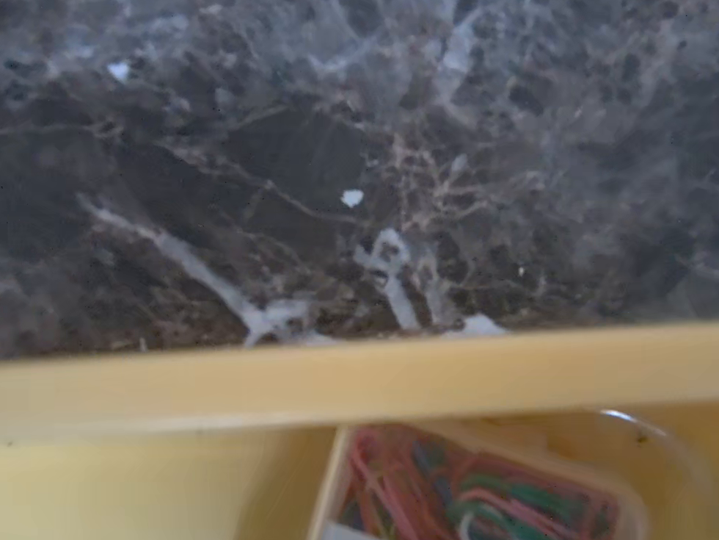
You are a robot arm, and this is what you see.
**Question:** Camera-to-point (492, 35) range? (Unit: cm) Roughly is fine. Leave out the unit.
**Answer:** 11

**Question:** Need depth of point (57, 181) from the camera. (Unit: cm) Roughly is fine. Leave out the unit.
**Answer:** 12

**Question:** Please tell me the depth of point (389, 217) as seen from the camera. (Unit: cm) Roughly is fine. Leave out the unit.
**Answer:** 11

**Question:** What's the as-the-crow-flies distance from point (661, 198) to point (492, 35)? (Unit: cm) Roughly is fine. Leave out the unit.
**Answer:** 5

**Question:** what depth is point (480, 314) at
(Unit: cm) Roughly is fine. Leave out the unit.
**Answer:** 10

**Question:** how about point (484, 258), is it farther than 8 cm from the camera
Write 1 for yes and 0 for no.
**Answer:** 1

